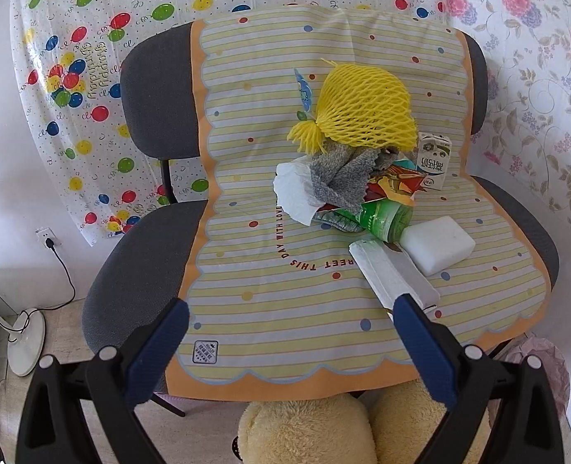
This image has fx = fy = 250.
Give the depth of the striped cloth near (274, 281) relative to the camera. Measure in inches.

Looks like 12.6 inches.

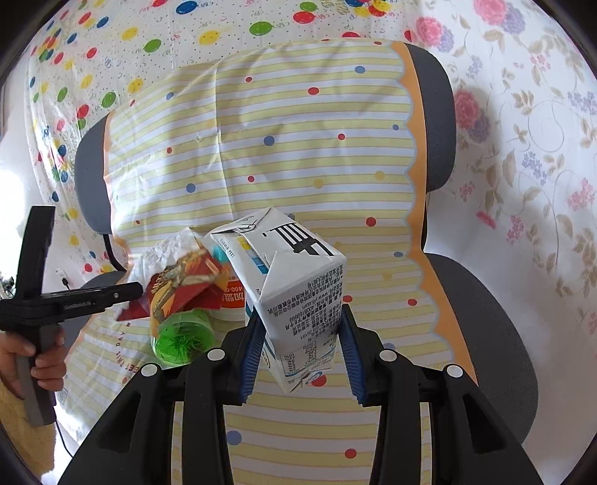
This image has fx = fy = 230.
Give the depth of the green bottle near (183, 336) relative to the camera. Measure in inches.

Looks like 7.4 inches.

